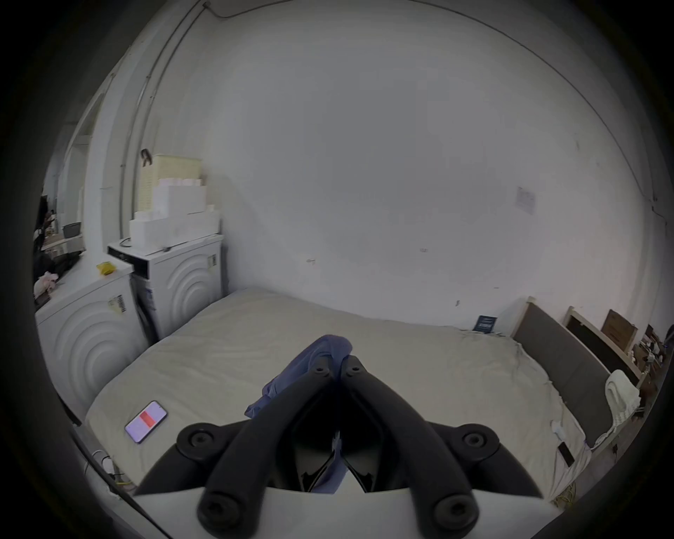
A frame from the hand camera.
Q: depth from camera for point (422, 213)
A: 1027mm.
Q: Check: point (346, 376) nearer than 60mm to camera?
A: Nope.
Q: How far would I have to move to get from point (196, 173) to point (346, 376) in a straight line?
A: 1436mm.
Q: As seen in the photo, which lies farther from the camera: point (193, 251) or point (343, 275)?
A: Point (343, 275).
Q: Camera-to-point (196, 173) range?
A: 971mm.
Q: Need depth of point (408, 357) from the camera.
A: 854mm.
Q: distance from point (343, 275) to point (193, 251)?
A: 875mm.
